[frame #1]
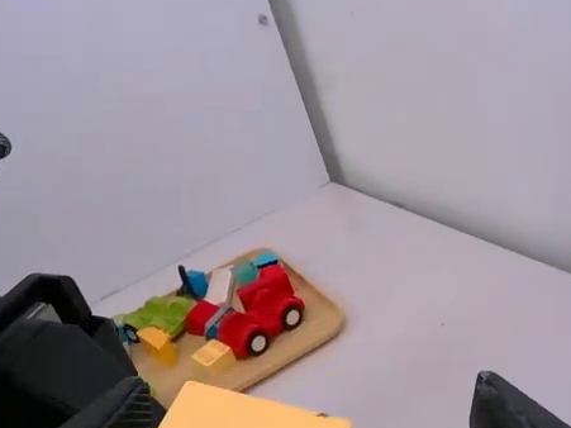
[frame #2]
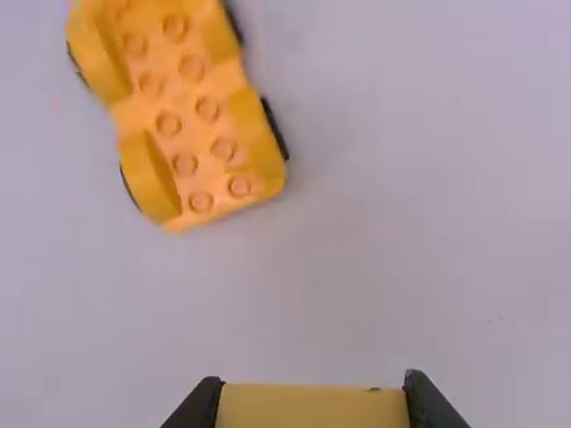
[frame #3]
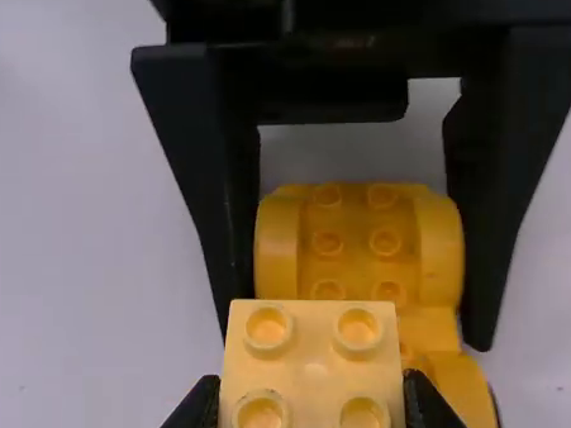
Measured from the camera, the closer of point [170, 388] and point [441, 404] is point [441, 404].
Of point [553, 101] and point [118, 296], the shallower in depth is point [553, 101].
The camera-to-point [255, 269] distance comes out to 13 centimeters.
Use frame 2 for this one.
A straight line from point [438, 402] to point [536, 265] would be 16 centimeters long.
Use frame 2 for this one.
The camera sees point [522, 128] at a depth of 20 centimeters.
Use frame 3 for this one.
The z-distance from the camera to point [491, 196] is 12 centimeters.
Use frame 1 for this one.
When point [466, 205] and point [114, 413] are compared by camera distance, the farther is point [466, 205].
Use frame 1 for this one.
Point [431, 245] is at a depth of 61 centimeters.
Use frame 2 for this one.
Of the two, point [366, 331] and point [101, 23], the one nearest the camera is point [101, 23].
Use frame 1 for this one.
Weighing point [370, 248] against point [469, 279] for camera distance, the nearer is point [469, 279].
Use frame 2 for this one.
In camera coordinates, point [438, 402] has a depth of 8 centimeters.
